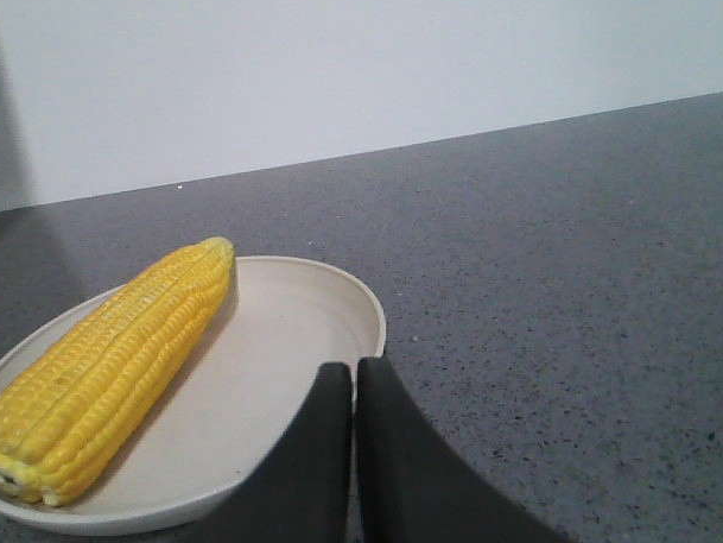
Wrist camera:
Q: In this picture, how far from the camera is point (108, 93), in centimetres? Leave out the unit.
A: 59.5
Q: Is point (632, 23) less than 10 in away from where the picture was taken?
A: No
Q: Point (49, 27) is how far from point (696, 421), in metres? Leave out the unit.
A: 0.620
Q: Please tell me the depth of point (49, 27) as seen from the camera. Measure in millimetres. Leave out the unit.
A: 563
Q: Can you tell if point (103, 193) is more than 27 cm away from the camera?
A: Yes
